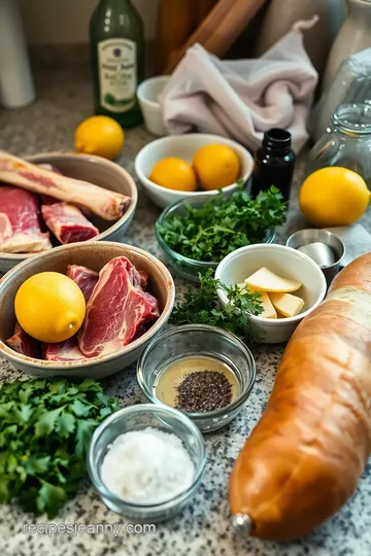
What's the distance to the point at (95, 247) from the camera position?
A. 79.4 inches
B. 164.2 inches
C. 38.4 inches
C

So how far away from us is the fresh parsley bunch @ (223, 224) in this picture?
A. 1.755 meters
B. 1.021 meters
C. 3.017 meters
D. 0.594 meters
B

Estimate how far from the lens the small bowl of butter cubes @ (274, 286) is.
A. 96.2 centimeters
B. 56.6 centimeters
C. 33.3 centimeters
A

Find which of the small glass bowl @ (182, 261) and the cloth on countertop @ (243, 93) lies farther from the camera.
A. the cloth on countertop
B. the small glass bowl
A

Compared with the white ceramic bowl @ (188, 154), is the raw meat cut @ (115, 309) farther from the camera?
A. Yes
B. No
B

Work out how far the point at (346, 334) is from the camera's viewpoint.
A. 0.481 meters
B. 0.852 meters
B

